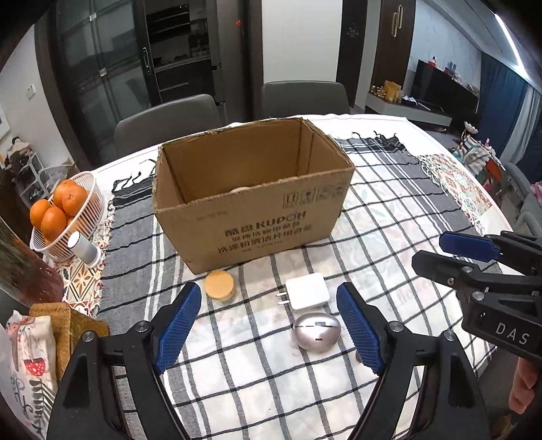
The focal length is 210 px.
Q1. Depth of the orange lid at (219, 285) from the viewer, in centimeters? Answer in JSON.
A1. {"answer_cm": 25.6}

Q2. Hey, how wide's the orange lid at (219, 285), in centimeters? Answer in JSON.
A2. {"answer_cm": 4.5}

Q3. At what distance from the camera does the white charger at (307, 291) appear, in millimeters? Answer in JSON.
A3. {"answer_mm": 266}

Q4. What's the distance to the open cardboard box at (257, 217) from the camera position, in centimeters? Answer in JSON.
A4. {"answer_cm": 23.6}

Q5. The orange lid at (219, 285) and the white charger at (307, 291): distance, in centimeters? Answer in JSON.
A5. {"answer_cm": 11.6}

